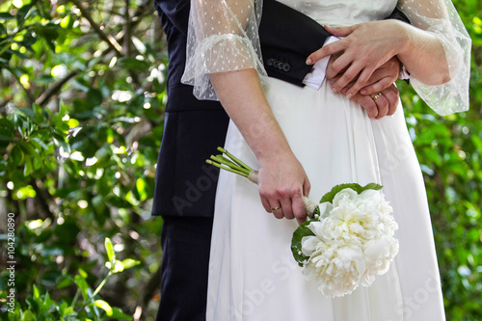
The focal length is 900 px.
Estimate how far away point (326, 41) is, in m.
1.61
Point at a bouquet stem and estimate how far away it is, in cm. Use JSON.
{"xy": [252, 174], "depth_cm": 153.7}
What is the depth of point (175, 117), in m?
1.72
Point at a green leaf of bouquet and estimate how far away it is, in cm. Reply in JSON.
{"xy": [348, 185], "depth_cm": 147.0}
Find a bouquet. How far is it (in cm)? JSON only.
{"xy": [337, 232], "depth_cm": 141.3}
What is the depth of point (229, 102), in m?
1.55
